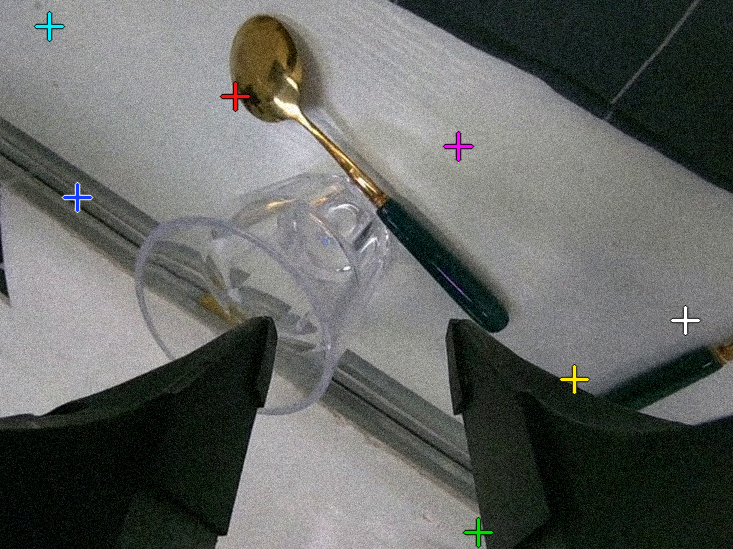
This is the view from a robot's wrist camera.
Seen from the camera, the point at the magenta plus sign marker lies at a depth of 19.0cm.
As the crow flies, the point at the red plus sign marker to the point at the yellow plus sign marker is 21.6cm.
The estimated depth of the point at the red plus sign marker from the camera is 21.6cm.
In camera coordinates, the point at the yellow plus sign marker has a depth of 22.1cm.
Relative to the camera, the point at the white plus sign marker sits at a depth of 18.9cm.
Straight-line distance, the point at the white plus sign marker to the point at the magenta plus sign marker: 12.2cm.
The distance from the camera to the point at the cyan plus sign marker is 23.6cm.
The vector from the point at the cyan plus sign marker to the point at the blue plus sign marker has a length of 10.1cm.
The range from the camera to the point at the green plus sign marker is 29.0cm.
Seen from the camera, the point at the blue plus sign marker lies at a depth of 29.1cm.
